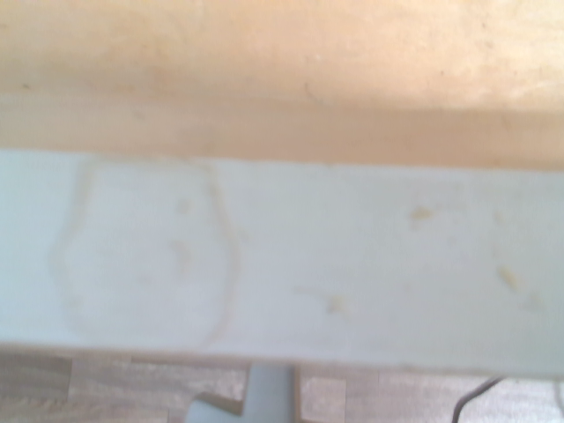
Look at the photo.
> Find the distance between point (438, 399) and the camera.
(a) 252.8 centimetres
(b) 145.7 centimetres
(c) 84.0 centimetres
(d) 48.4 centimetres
c
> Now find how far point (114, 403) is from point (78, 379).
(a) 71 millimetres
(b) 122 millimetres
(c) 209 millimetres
a
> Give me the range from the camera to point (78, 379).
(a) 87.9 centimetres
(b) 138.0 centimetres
a
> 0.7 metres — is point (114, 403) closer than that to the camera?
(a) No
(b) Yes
a
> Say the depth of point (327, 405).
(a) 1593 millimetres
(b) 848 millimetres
b
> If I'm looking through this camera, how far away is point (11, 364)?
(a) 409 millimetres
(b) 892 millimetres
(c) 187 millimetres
b
